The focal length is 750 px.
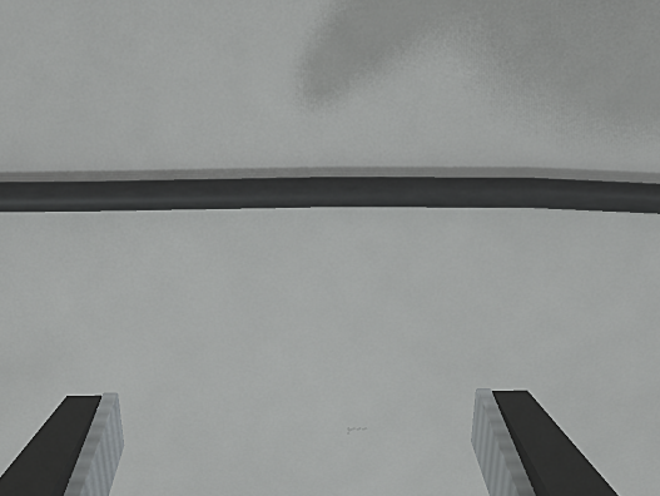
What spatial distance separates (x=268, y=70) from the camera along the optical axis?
0.160 m

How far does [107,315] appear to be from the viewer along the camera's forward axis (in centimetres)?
18.3

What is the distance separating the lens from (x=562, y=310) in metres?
0.188

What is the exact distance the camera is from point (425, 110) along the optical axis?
165mm

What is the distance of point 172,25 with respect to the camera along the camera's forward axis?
155 mm

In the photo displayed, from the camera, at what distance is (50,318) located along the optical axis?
0.598 ft

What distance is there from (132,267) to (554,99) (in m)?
0.104

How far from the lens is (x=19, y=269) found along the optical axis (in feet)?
0.579

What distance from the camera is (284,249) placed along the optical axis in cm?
17.8

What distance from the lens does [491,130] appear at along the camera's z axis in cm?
16.8

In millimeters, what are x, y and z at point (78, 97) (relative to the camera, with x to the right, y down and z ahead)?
(-55, -33, 160)

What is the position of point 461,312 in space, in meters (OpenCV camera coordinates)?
(0.032, 0.016, 0.187)

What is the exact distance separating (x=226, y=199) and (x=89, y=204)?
0.031 m

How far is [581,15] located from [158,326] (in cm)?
12.0

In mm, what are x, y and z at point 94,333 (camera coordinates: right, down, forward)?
(-59, 21, 185)
